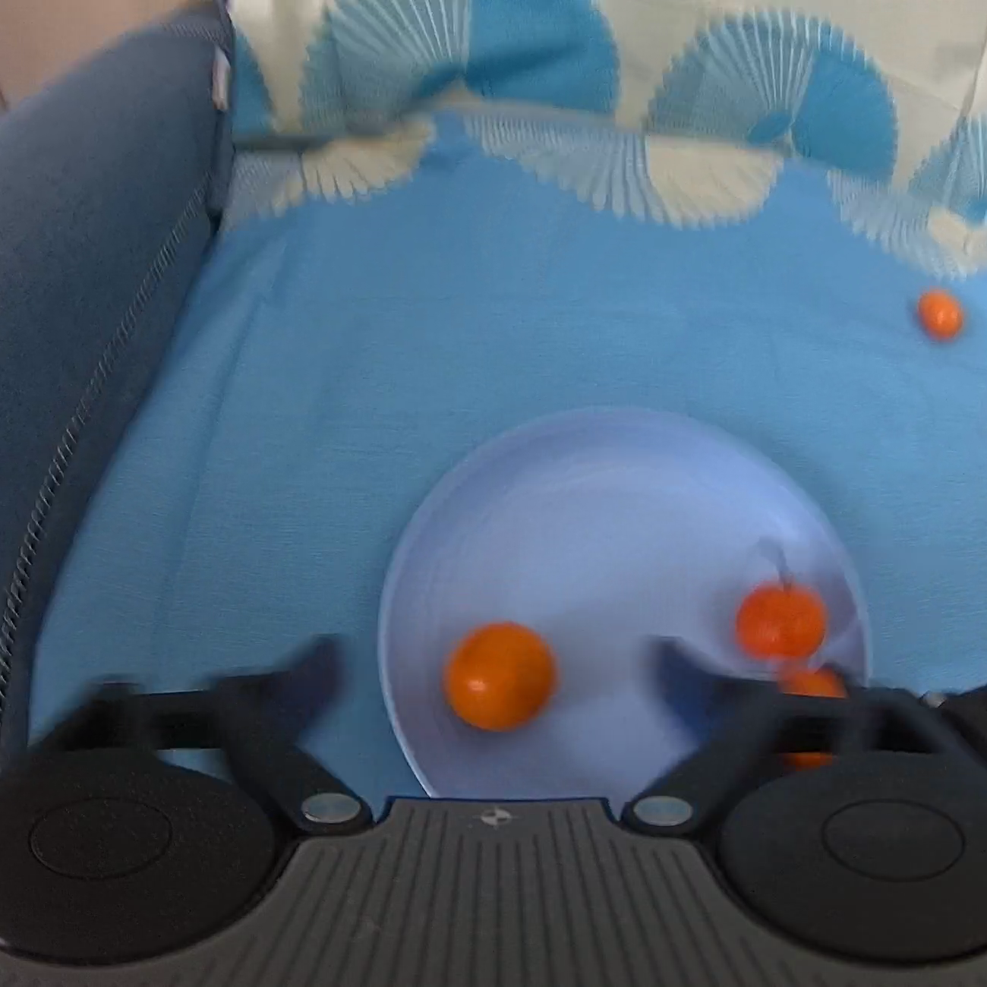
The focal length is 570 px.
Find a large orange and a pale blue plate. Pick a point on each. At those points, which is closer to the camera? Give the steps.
Large orange: pixel (499, 675), depth ≈ 18.1 cm
Pale blue plate: pixel (614, 500), depth ≈ 23.9 cm
Comparison: 18.1 < 23.9
Closer: large orange
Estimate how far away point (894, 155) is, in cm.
37.3
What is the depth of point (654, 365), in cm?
28.8
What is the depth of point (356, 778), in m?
0.187
